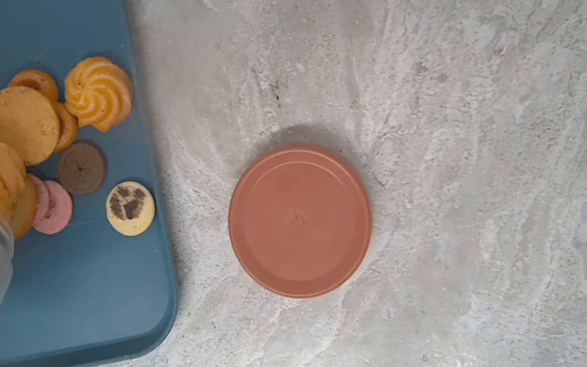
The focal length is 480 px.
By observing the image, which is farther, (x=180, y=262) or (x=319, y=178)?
(x=180, y=262)

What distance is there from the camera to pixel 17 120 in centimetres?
27.3

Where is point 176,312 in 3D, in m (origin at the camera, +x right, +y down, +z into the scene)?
(-0.071, 0.073, 0.286)

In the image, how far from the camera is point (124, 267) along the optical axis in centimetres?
29.6

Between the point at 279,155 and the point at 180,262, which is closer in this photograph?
the point at 279,155

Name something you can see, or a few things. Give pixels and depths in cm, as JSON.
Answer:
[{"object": "brown lid", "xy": [300, 220], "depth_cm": 27.4}]

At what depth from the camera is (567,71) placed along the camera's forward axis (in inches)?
10.66

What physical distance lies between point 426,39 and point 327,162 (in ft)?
0.287

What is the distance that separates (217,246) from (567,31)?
23.1cm

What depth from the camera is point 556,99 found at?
27.2 centimetres

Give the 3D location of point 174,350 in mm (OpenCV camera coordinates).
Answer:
(-76, 99, 301)

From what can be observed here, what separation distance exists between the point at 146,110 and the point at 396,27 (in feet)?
0.517

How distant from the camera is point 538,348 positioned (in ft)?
0.918

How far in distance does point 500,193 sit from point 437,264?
5.2 cm

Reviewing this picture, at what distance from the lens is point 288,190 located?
0.274m

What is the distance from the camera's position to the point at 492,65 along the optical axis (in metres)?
0.274

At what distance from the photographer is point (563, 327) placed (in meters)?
0.278
